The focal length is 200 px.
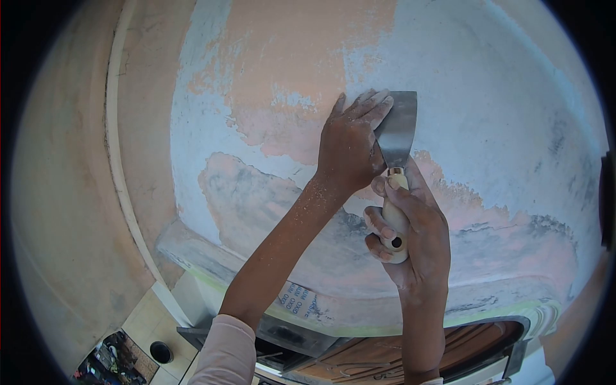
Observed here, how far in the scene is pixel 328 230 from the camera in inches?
14.21

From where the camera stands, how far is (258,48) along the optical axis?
225 millimetres

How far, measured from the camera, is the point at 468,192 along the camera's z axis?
25.4 centimetres

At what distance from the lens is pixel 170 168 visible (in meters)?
0.38

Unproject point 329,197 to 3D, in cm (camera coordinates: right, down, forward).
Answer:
(1.9, -0.3, 22.6)

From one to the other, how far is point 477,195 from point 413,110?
19.5cm

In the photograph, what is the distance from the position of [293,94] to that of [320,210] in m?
0.17

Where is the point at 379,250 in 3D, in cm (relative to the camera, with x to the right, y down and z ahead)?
(5.6, 4.3, 15.8)

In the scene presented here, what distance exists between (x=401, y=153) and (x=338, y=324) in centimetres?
38.8

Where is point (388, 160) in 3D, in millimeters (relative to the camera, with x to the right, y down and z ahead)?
(77, -41, 190)

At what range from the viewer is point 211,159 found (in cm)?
34.9

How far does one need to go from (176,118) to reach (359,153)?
38.0cm

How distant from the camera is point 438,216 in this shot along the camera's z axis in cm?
13.6

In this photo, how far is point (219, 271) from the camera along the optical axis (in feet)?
1.38

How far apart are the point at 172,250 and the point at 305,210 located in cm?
41.5

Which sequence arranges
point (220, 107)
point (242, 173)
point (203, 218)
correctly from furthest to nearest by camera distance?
point (203, 218)
point (242, 173)
point (220, 107)

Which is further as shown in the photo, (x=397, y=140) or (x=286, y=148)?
(x=286, y=148)

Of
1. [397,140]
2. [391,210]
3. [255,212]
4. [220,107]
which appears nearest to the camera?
[391,210]

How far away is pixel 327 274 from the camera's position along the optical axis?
41.7cm

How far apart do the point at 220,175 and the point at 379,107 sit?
31.2cm

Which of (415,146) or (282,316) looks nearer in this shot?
(415,146)

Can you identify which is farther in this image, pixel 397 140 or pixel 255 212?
pixel 255 212

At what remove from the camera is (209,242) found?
1.567 ft
